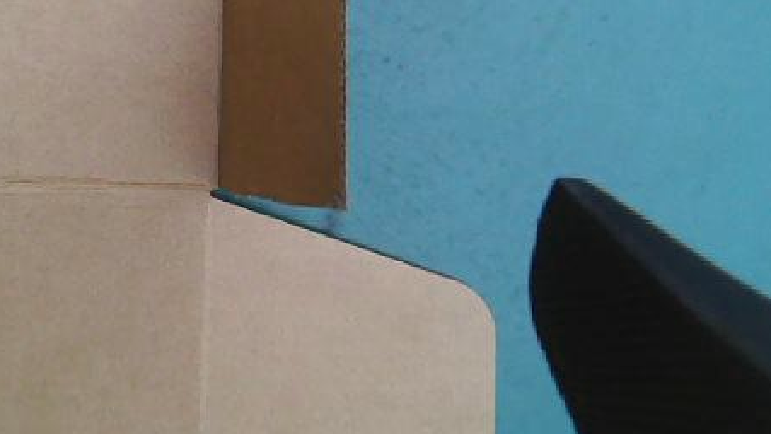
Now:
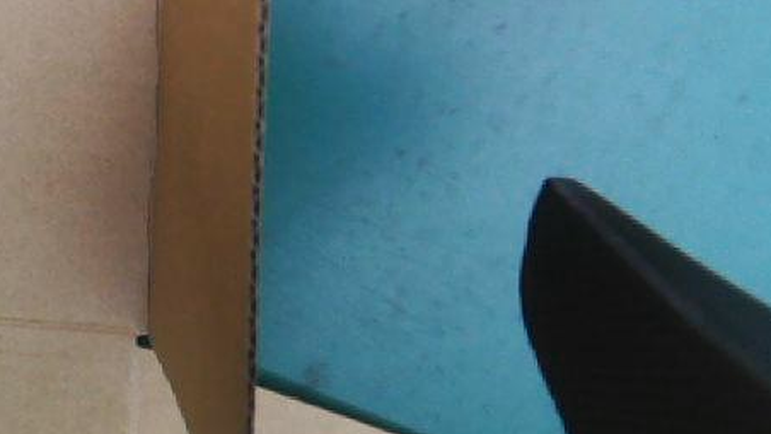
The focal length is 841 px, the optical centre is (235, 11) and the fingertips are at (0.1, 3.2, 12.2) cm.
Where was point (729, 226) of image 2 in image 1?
[602, 102]
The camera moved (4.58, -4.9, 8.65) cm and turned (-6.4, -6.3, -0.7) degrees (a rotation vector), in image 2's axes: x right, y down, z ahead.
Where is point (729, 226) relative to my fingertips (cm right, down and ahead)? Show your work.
In image 1: (602, 102)
Lens distortion: small
With the camera's turn undone = (602, 102) rotated by (6.4, 6.3, 0.7) degrees = (715, 15)
Shift in y = 15 - 226 = -211 px
Pixels from centre = 15 - 11 = 4 px
Depth = (focal length * move down - pixels from centre * move ahead) / shift = (841 * (-4.9) - 4 * 8.65) / (-211) = (-4120.9 - 34.6) / (-211) = -4155.5 / (-211) = 19.7 cm
Right of the camera ~ 11.4 cm
Down from the camera ~ 5.0 cm
From the fingertips = (right, down, depth) - fingertips = (11.4, 5.0, 19.7) - (0.1, 3.2, 12.2) = (11.3, 1.8, 7.5) cm
Between the fingers? no
